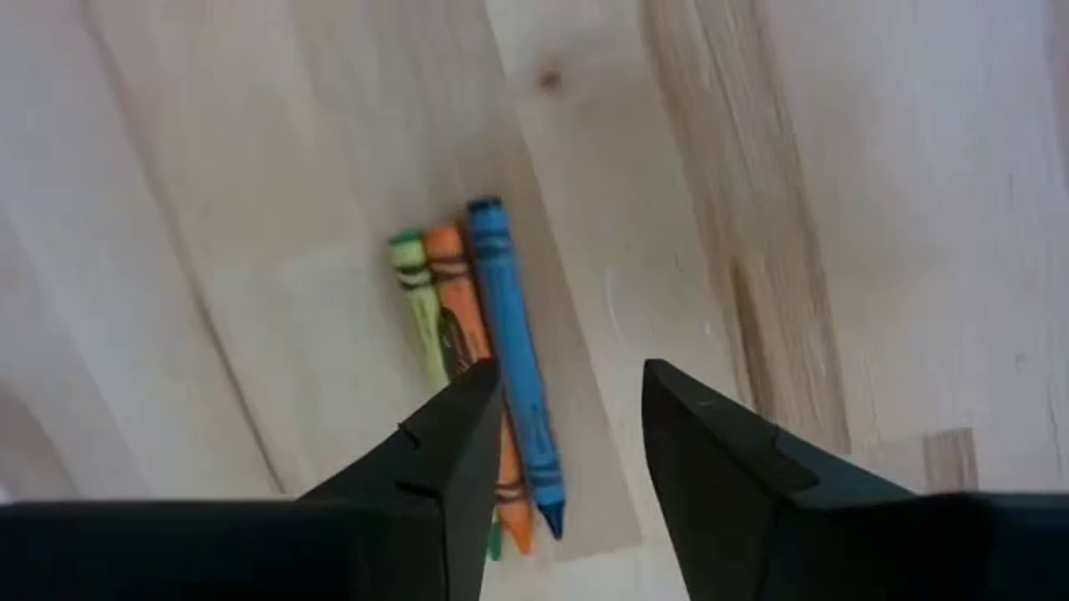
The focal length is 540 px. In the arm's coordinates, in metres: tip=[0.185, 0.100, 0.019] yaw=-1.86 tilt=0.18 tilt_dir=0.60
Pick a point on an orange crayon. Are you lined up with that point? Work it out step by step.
Orange crayon: at (465, 341)
Going straight down, the gripper lands at: (587, 345)
Offset right in the image ≈ -0.029 m
Offset up in the image ≈ 0.003 m
Image right, in the arm's axes = (cos(yaw), sin(yaw)) = (cos(-1.86), sin(-1.86)) = (-0.285, -0.958)
Image up, in the arm's axes = (-sin(yaw), cos(yaw)) = (0.958, -0.285)
Move = offset right × image right + offset up × image up = -0.029 × (-0.285, -0.958) + 0.003 × (0.958, -0.285) = (0.011, 0.027) m
New position = tip + move = (0.185, 0.100) + (0.011, 0.027) = (0.196, 0.127) m
Distance to move = √(0.011² + 0.027²) = 0.029 m
Lined up (within 0.02 m)? 0.029 ≥ 0.02, so no
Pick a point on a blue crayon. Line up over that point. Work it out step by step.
Blue crayon: at (488, 219)
Going straight down, the gripper lands at: (587, 345)
Offset right in the image ≈ -0.023 m
Offset up in the image ≈ 0.032 m
Image right, in the arm's axes = (cos(yaw), sin(yaw)) = (cos(-1.86), sin(-1.86)) = (-0.285, -0.958)
Image up, in the arm's axes = (-sin(yaw), cos(yaw)) = (0.958, -0.285)
Move = offset right × image right + offset up × image up = -0.023 × (-0.285, -0.958) + 0.032 × (0.958, -0.285) = (0.037, 0.013) m
New position = tip + move = (0.185, 0.100) + (0.037, 0.013) = (0.222, 0.113) m
Distance to move = √(0.037² + 0.013²) = 0.039 m
Lined up before the move (within 0.02 m)? 0.039 ≥ 0.02, so no
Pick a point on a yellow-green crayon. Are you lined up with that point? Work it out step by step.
Yellow-green crayon: at (406, 244)
Going straight down, the gripper lands at: (587, 345)
Offset right in the image ≈ -0.042 m
Offset up in the image ≈ 0.026 m
Image right, in the arm's axes = (cos(yaw), sin(yaw)) = (cos(-1.86), sin(-1.86)) = (-0.285, -0.958)
Image up, in the arm's axes = (-sin(yaw), cos(yaw)) = (0.958, -0.285)
Move = offset right × image right + offset up × image up = -0.042 × (-0.285, -0.958) + 0.026 × (0.958, -0.285) = (0.037, 0.033) m
New position = tip + move = (0.185, 0.100) + (0.037, 0.033) = (0.222, 0.133) m
Distance to move = √(0.037² + 0.033²) = 0.050 m
Lined up (within 0.02 m)? 0.050 ≥ 0.02, so no
